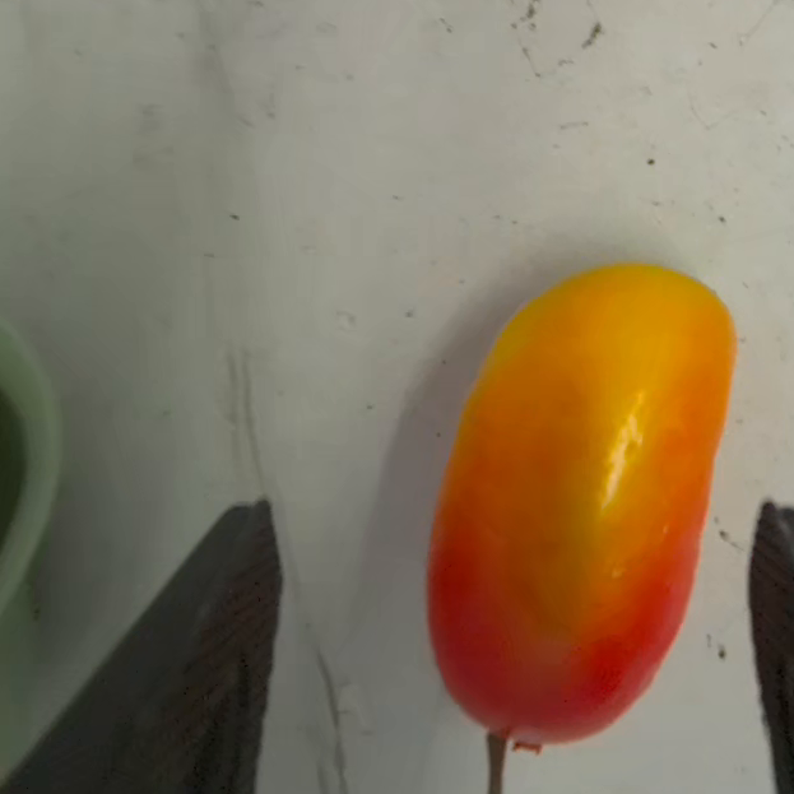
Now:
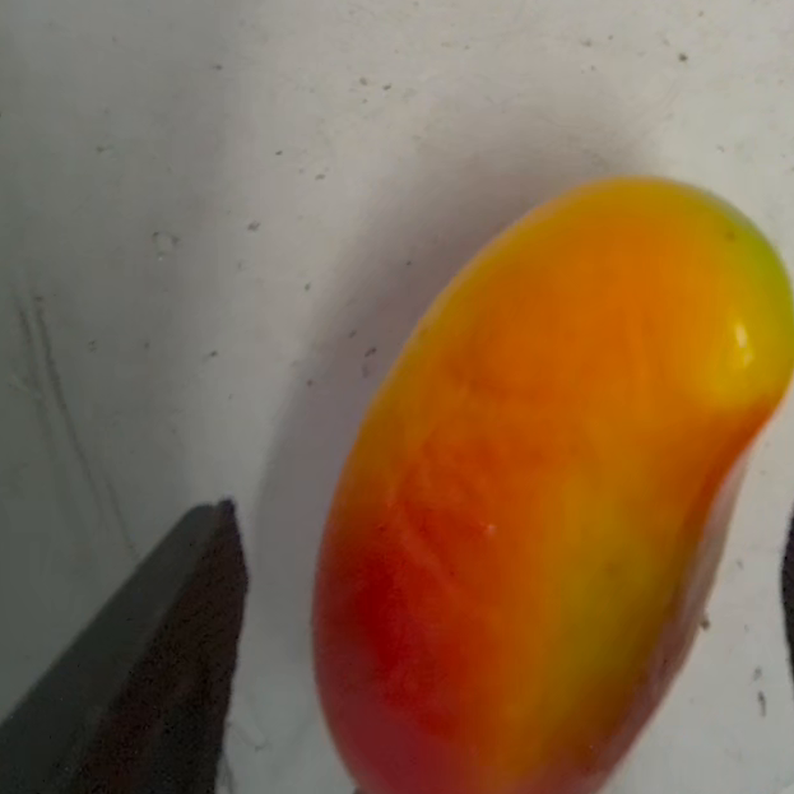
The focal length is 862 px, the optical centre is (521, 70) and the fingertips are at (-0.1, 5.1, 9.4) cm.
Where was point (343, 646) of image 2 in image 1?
[442, 603]
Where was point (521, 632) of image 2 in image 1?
[556, 580]
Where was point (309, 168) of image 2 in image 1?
[453, 275]
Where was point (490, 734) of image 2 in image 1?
[538, 655]
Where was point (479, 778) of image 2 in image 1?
[534, 688]
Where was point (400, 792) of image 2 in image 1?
[481, 696]
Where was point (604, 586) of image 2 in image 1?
[613, 551]
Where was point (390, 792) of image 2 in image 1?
[475, 697]
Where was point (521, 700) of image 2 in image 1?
[558, 630]
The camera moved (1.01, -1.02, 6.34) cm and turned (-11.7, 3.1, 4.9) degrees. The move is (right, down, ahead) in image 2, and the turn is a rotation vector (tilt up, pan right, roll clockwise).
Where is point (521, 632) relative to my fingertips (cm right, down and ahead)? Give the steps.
Same point in image 1: (556, 580)
Lens distortion: small
With the camera's turn undone = (556, 580) rotated by (11.7, -3.1, -4.9) degrees = (541, 362)
Disparity in y = 362 - 632 = -270 px
Pixels from centre = 362 - 70 = 292 px
Depth = (focal length * move down - pixels from centre * move ahead) / disparity = (862 * (-1.02) - 292 * 6.34) / (-270) = (-879.24 - 1851.28) / (-270) = -2730.52 / (-270) = 10.1 cm
Right of the camera: about 0.0 cm
Down from the camera: about 6.2 cm
From the fingertips = (right, down, depth) - fingertips = (0.0, 6.2, 10.1) - (-0.1, 5.1, 9.4) = (0.1, 1.1, 0.7) cm
Would closing now pinch that exact spot? maybe
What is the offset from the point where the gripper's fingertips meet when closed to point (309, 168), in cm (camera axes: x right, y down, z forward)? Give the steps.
Same point in image 1: (453, 275)
Lens distortion: small
With the camera's turn undone = (453, 275) rotated by (11.7, -3.1, -4.9) degrees = (418, 103)
Disparity in x = 418 - 309 = 109 px
Pixels from centre = 418 - 521 = -103 px
Depth = (focal length * move right - pixels from centre * move ahead) / disparity = (862 * 1.01 - (-103) * 6.34) / 109 = (870.62 - (-653.02)) / 109 = 1523.64 / 109 = 14.0 cm
Right of the camera = (x - centre x) * depth / focal length = (309 - 521) * 14.0 / 862 = -3.4 cm
Down from the camera = (y - centre y) * depth / focal length = (168 - 70) * 14.0 / 862 = 1.6 cm
From the fingertips = (right, down, depth) - fingertips = (-3.4, 1.6, 14.0) - (-0.1, 5.1, 9.4) = (-3.3, -3.5, 4.6) cm
Would closing now pinch that exact spot? no
